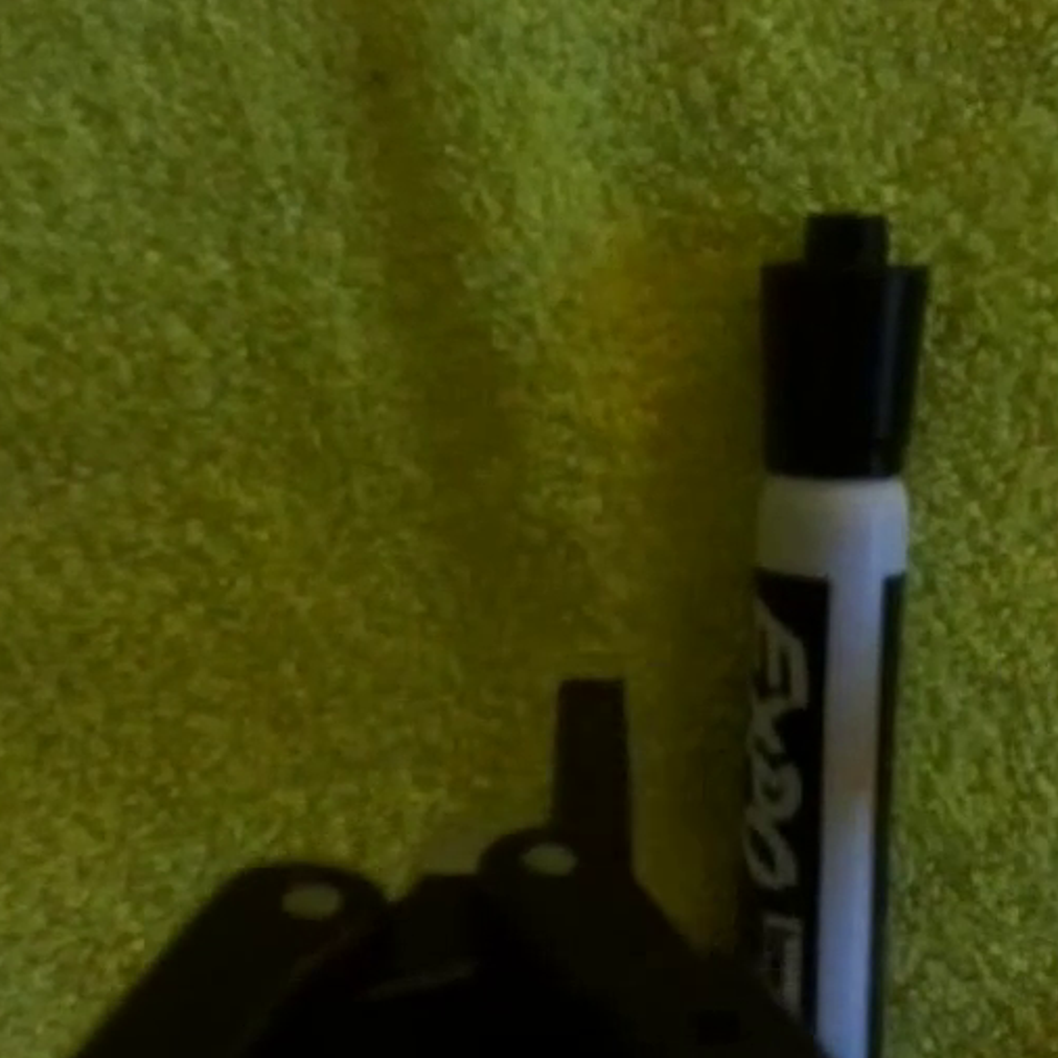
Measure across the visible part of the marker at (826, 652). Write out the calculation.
Physical span ≈ 1.6 cm
Opposite edges: (756, 650), (898, 655)
Span in pixels = √((898 − 756)² + (655 − 650)²) = 142 px
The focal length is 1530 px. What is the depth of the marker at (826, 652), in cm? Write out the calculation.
Depth = focal length × physical span / span in pixels = 1530 × 1.6 / 142 = 17.2 cm
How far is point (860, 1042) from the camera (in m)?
0.181
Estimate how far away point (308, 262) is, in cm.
17.7
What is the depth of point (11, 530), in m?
0.183
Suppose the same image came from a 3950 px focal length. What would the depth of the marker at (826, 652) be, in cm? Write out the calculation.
Depth = focal length × physical span / span in pixels = 3950 × 1.6 / 142 = 44.5 cm
